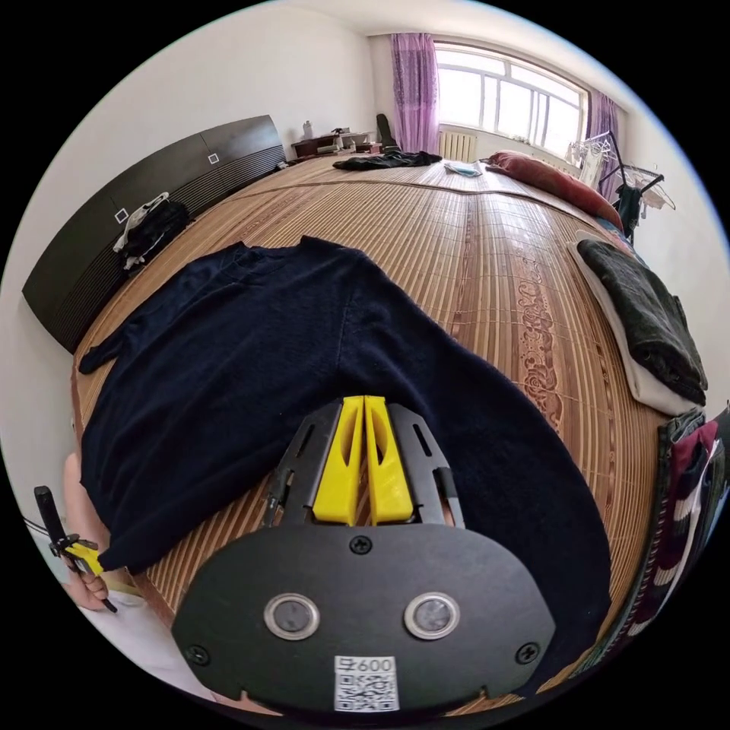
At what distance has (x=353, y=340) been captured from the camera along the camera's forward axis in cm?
24.6

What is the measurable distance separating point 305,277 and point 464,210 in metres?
0.452

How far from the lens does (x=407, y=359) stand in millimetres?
221

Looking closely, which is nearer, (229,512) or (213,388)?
(229,512)

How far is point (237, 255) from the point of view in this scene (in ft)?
1.326

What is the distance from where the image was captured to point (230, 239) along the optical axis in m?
0.477

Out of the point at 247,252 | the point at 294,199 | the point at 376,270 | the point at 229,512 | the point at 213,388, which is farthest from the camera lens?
the point at 294,199

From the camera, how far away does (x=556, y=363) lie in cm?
17.7

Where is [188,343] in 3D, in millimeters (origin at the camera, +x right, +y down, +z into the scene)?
(-298, -52, 285)

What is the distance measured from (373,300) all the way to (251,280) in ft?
0.803

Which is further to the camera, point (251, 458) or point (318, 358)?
point (318, 358)

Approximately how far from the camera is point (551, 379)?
0.170 meters

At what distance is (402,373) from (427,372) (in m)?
0.026

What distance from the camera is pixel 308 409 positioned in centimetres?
20.2

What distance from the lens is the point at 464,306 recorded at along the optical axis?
0.835ft

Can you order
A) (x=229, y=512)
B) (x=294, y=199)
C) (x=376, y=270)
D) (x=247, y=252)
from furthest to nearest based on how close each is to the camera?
(x=294, y=199)
(x=247, y=252)
(x=376, y=270)
(x=229, y=512)

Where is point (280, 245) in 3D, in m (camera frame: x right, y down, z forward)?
(-0.185, -0.284, 0.400)

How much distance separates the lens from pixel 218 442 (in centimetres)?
20.2

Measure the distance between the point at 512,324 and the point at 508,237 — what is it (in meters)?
0.248

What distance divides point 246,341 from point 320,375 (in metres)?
0.134

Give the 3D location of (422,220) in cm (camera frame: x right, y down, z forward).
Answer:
(12.9, -34.1, 39.5)

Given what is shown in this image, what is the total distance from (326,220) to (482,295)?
1.327ft
